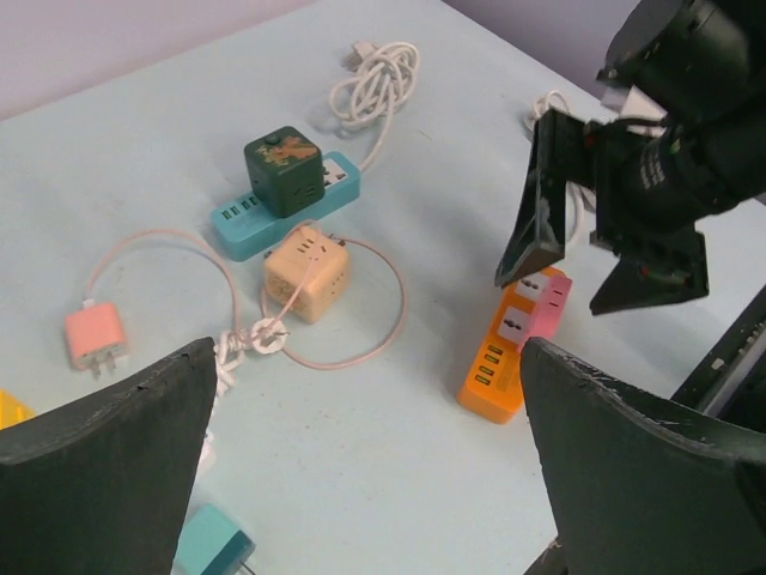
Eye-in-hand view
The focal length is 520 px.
my fingertips and the orange strip at (497,367), less than 0.1 m apart? Answer: no
